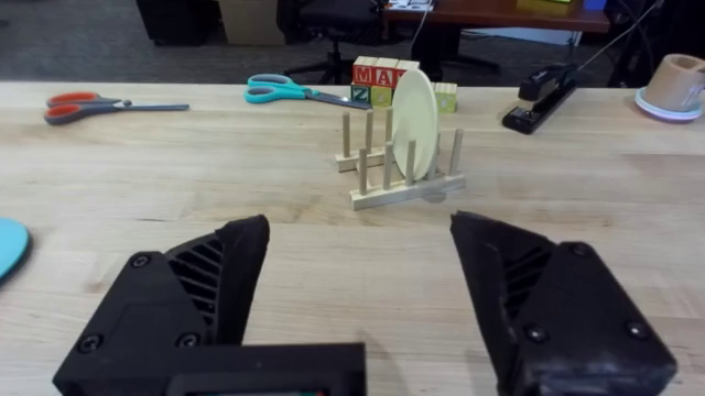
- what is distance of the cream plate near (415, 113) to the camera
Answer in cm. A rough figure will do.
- Approximately 41 cm.
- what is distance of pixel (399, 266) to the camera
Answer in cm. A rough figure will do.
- Approximately 36 cm.
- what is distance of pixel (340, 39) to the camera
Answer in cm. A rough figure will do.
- Approximately 224 cm.
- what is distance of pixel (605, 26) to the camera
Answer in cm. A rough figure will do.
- Approximately 119 cm.
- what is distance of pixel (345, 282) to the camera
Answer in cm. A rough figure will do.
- Approximately 35 cm.
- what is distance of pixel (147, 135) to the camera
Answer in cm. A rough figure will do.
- Approximately 54 cm.
